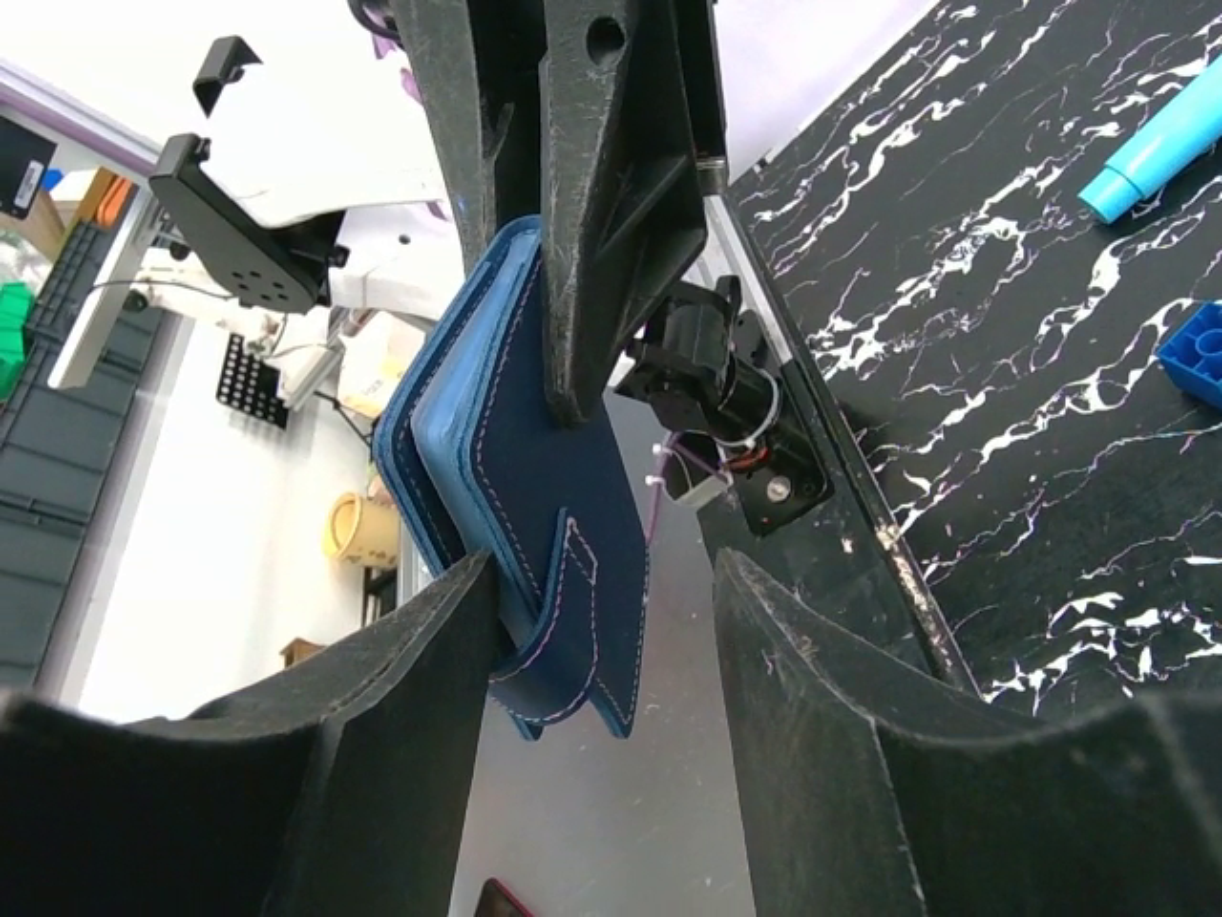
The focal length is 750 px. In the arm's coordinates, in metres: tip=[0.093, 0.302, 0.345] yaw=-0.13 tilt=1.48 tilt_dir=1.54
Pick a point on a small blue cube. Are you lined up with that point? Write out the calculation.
Small blue cube: at (1190, 354)
Spot straight below the gripper: (604, 565)
Offset right in the picture ≈ 0.099 m
Offset up in the picture ≈ 0.174 m
Picture right, in the arm's axes = (cos(yaw), sin(yaw)) = (cos(-0.13), sin(-0.13)) = (0.992, -0.130)
Picture up, in the arm's axes = (-sin(yaw), cos(yaw)) = (0.130, 0.992)
Move = offset right · picture right + offset up · picture up = 0.099 · (0.992, -0.130) + 0.174 · (0.130, 0.992) = (0.121, 0.160) m
New position = tip + move = (0.093, 0.302) + (0.121, 0.160) = (0.214, 0.462) m
Length of the move = √(0.121² + 0.160²) = 0.201 m
Lined up (within 0.02 m)? 0.201 ≥ 0.02, so no
